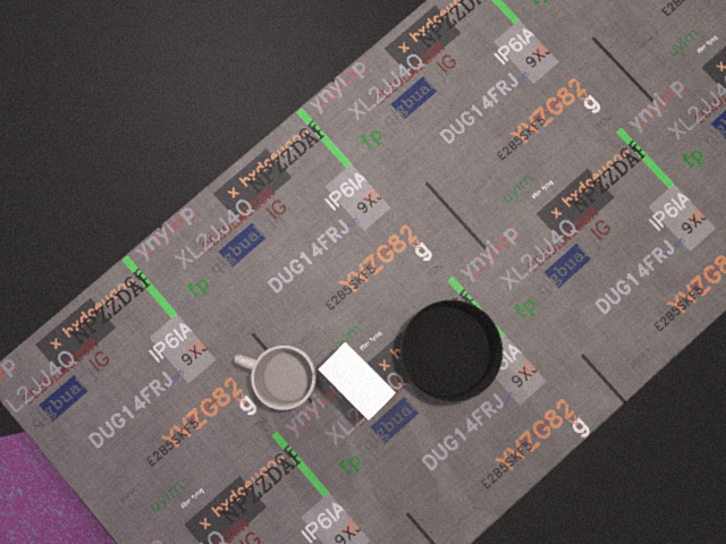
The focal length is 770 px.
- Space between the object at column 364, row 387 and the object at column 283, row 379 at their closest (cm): 0.8 centimetres
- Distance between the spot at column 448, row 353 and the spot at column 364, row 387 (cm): 16.2 centimetres
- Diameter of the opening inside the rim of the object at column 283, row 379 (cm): 6.5 centimetres
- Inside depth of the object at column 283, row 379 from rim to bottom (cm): 6.2 centimetres
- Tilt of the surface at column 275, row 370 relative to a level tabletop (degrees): 0°
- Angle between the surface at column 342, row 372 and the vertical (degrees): 90°
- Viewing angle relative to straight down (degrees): 6°
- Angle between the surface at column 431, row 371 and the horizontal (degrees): 0°
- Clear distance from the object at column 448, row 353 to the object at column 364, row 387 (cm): 2.1 centimetres
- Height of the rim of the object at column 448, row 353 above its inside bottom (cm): 7.2 centimetres
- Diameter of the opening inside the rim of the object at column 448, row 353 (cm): 10.9 centimetres
